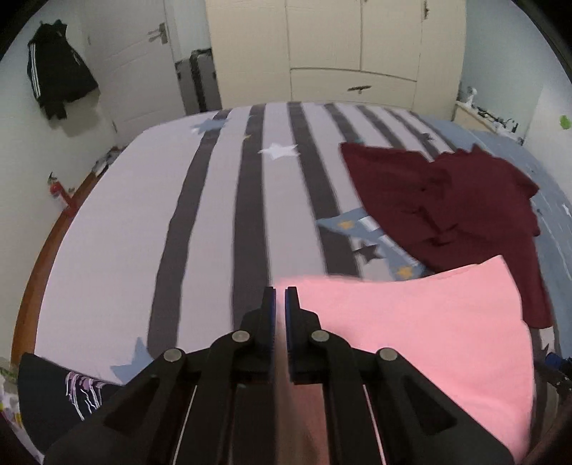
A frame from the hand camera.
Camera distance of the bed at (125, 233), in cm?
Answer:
28.6 cm.
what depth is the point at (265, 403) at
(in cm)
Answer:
14.8 cm.
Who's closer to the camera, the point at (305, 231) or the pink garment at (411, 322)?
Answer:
The pink garment at (411, 322).
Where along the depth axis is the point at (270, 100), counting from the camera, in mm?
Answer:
1055 mm.
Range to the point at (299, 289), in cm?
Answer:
21.1 cm.
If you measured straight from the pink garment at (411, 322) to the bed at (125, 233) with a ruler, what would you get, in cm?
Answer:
40.1 cm.
